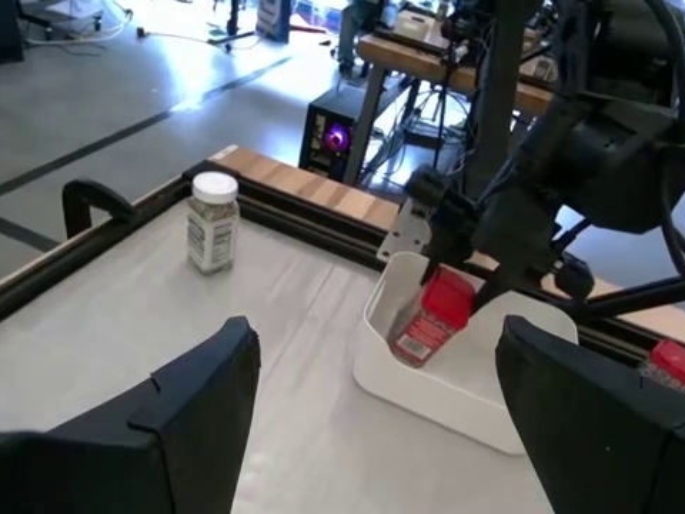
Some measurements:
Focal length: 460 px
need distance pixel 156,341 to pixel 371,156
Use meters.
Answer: Looks like 2.1 meters.
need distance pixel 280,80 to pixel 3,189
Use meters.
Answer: Looks like 2.3 meters.
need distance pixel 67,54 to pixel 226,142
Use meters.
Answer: Looks like 1.6 meters.
